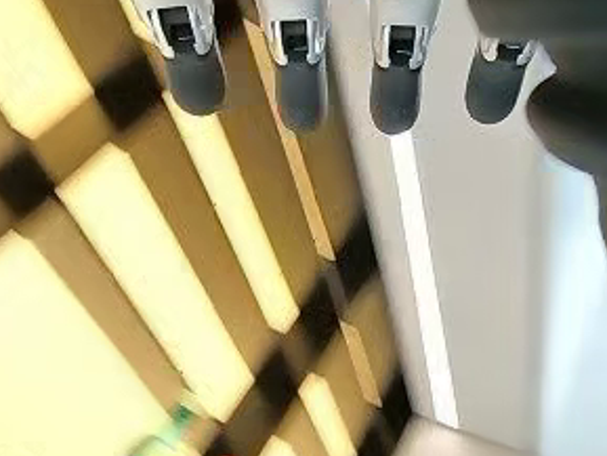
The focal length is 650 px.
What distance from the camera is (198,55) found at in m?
0.15

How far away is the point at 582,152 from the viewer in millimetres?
65

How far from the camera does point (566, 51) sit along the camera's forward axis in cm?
6.3

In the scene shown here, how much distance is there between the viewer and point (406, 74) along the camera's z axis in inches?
6.69

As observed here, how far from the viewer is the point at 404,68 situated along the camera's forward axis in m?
0.17

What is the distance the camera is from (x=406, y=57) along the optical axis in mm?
166

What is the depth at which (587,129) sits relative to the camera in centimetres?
6.4
